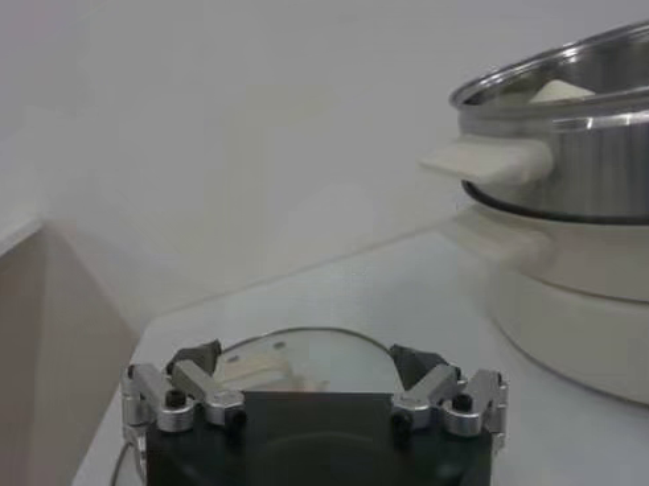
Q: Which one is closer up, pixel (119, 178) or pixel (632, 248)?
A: Pixel (632, 248), it seems.
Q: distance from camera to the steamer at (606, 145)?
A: Approximately 24.9 centimetres.
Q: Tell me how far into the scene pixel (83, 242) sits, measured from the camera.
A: Its depth is about 61.5 centimetres.
